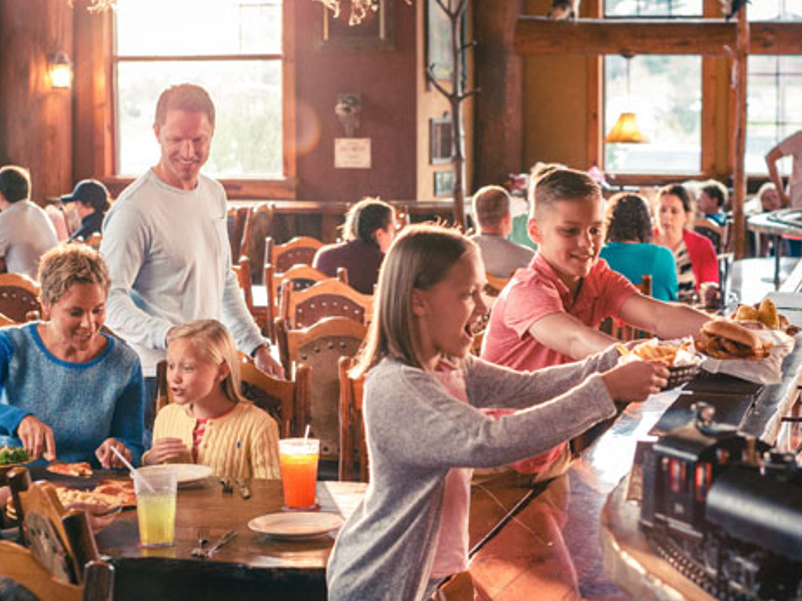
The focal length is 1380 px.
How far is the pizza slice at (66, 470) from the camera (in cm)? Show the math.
Endpoints: (46, 467), (93, 471)
Real size ≈ 11.3 cm
Size in pixels = √((93 - 46)² + (471 - 467)²) = 47 px
Distance = focal length × real size / size in pixels = 1380 × 11.3 / 47 = 331.8 cm
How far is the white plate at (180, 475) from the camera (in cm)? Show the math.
Endpoints: (138, 471), (212, 471)
Real size ≈ 17.4 cm
Size in pixels = 212 - 138 = 74 px
Distance = focal length × real size / size in pixels = 1380 × 17.4 / 74 = 324.5 cm
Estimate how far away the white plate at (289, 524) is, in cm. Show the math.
Endpoints: (247, 525), (343, 523)
Real size ≈ 19.9 cm
Size in pixels = √((343 - 247)² + (525 - 523)²) = 96 px
Distance = focal length × real size / size in pixels = 1380 × 19.9 / 96 = 286.1 cm
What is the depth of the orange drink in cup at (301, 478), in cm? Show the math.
Endpoints: (299, 437), (299, 510)
Real size ≈ 15.9 cm
Size in pixels = 510 - 437 = 73 px
Distance = focal length × real size / size in pixels = 1380 × 15.9 / 73 = 300.6 cm
